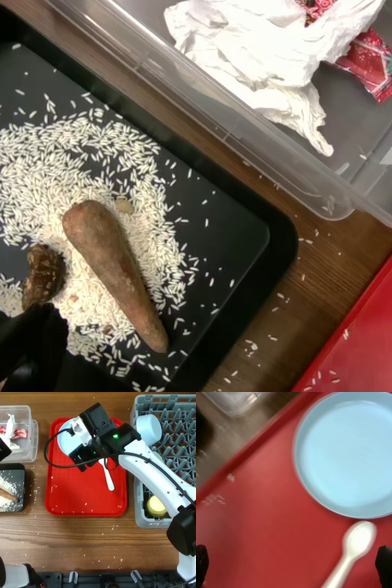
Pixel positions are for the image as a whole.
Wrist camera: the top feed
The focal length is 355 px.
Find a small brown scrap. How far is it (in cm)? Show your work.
Pixel: (44, 271)
Edge pixels: (27, 275), (64, 281)
Size in the image = √((64 − 27)² + (281 − 275)²) = 37 px
Real size ≈ 2.5 cm
Depth = focal length × real size ÷ size in the image = 355 × 2.5 ÷ 37 = 24.0 cm
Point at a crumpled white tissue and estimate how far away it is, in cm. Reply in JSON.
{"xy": [256, 54], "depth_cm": 25.2}
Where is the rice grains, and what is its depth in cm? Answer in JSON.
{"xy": [28, 186], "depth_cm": 25.6}
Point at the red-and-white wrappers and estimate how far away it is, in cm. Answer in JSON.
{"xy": [371, 54], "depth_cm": 27.1}
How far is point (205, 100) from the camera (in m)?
0.263
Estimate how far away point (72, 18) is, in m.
0.258
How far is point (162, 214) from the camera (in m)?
0.270
